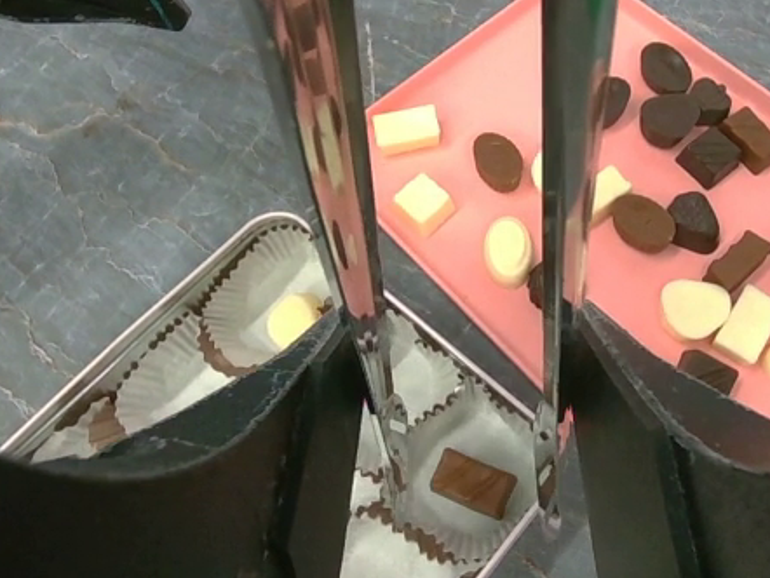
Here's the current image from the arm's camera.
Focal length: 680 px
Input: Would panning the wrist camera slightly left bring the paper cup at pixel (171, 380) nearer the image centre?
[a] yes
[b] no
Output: a
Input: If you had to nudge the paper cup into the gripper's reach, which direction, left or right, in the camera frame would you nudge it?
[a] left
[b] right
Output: b
